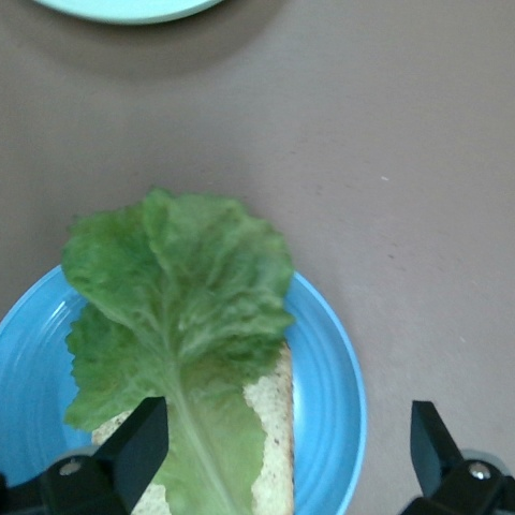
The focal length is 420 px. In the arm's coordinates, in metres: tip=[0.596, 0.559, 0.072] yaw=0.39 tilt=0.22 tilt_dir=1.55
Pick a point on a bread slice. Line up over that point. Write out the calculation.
Bread slice: pixel (270, 399)
Where the gripper would land: (289, 380)
Error right in the picture ≈ -0.010 m
Error up in the picture ≈ -0.010 m
Picture right, in the arm's axes = (cos(yaw), sin(yaw)) = (cos(0.39), sin(0.39)) = (0.925, 0.380)
Picture up, in the arm's axes = (-sin(yaw), cos(yaw)) = (-0.380, 0.925)
Move = error right * picture right + error up * picture up = -0.010 * (0.925, 0.380) + (-0.010) * (-0.380, 0.925) = (-0.005, -0.013) m
New position = tip + move = (0.596, 0.559) + (-0.005, -0.013) = (0.591, 0.546) m
Distance to move = sqrt((-0.005)^2 + (-0.013)^2) = 0.014 m
Already lined up (within 0.02 m)? 0.014 < 0.02, so yes
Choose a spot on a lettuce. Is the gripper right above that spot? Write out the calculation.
Lettuce: pixel (182, 278)
Where the gripper would land: (289, 380)
Error right in the picture ≈ -0.050 m
Error up in the picture ≈ 0.054 m
Picture right, in the arm's axes = (cos(yaw), sin(yaw)) = (cos(0.39), sin(0.39)) = (0.925, 0.380)
Picture up, in the arm's axes = (-sin(yaw), cos(yaw)) = (-0.380, 0.925)
Move = error right * picture right + error up * picture up = -0.050 * (0.925, 0.380) + 0.054 * (-0.380, 0.925) = (-0.067, 0.031) m
New position = tip + move = (0.596, 0.559) + (-0.067, 0.031) = (0.529, 0.590) m
Distance to move = sqrt((-0.067)^2 + 0.031^2) = 0.074 m
Lined up (within 0.02 m)? 0.074 >= 0.02, so no
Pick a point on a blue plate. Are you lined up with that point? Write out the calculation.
Blue plate: pixel (25, 388)
Where the gripper would land: (289, 380)
Error right in the picture ≈ -0.133 m
Error up in the picture ≈ 0.000 m
Picture right, in the arm's axes = (cos(yaw), sin(yaw)) = (cos(0.39), sin(0.39)) = (0.925, 0.380)
Picture up, in the arm's axes = (-sin(yaw), cos(yaw)) = (-0.380, 0.925)
Move = error right * picture right + error up * picture up = -0.133 * (0.925, 0.380) + 0.000 * (-0.380, 0.925) = (-0.123, -0.051) m
New position = tip + move = (0.596, 0.559) + (-0.123, -0.051) = (0.473, 0.508) m
Distance to move = sqrt((-0.123)^2 + (-0.051)^2) = 0.133 m
Lined up (within 0.02 m)? 0.133 >= 0.02, so no
